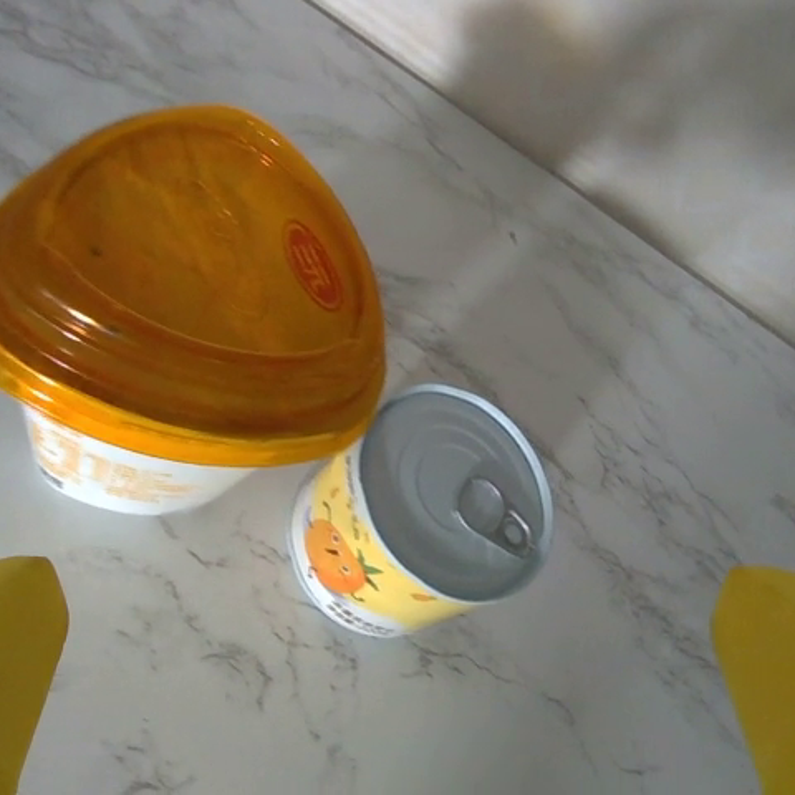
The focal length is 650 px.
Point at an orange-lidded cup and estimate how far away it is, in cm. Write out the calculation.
Pixel: (169, 290)
Edge pixels: (68, 150), (275, 464)
Apparent span = √((275 − 68)² + (464 − 150)²) = 376 px
Actual span ≈ 8.3 cm
Depth = focal length × actual span ÷ apparent span = 650 × 8.3 ÷ 376 = 14.3 cm
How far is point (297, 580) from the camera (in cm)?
23.6
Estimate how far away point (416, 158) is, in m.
0.395
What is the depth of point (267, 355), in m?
0.140
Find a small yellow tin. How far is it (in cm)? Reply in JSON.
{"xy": [423, 525], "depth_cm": 19.9}
